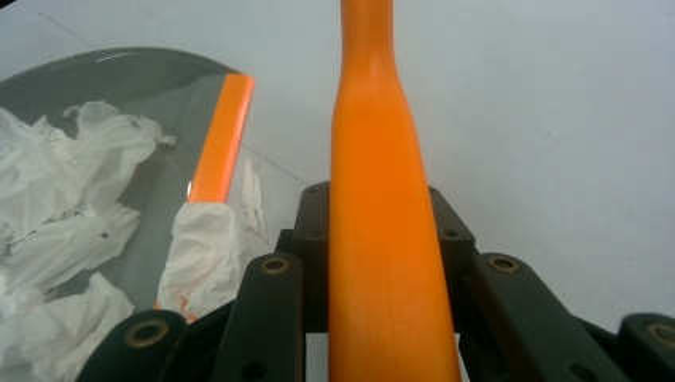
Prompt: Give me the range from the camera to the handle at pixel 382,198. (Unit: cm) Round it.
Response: 8

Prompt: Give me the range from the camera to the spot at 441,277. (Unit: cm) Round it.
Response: 7

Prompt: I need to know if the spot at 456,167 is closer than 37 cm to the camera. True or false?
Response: True.

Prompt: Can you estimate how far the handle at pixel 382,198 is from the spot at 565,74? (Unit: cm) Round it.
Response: 17

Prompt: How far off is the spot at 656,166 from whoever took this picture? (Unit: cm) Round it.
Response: 15

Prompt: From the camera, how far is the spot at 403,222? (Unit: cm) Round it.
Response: 8

